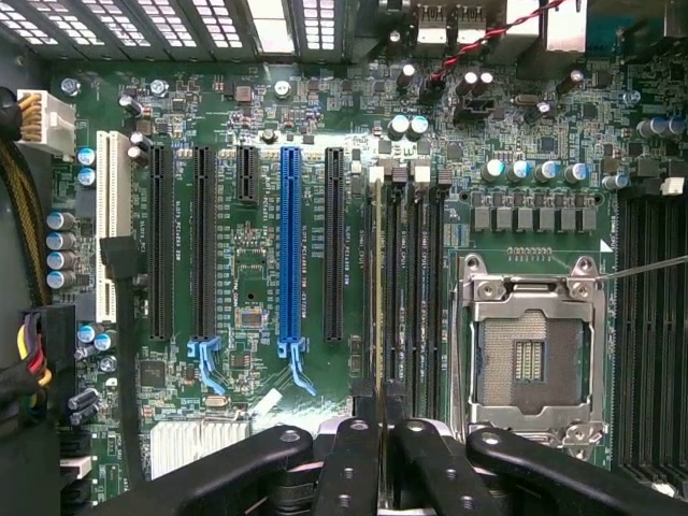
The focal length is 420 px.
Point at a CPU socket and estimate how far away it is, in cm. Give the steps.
Pixel: (535, 327)
Endpoints: (468, 357), (604, 356)
Size in the image = √((604 - 468)² + (357 - 356)²) = 136 px
Real size ≈ 6.9 cm
Distance = focal length × real size / size in the image = 420 × 6.9 / 136 = 21.3 cm
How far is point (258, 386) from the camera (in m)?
0.20
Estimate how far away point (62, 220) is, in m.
0.19
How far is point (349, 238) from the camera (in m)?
0.20
